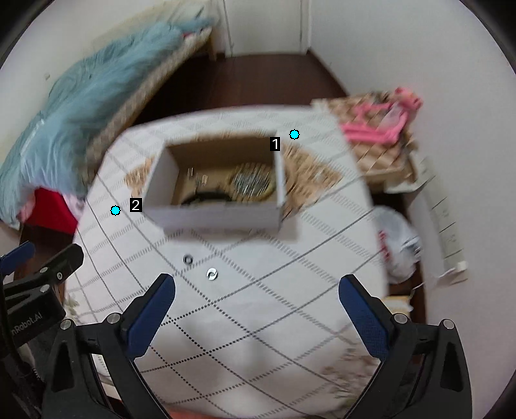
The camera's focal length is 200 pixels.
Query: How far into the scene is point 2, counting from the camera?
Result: Depth: 31.5 cm.
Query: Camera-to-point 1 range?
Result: Approximately 36.1 cm.
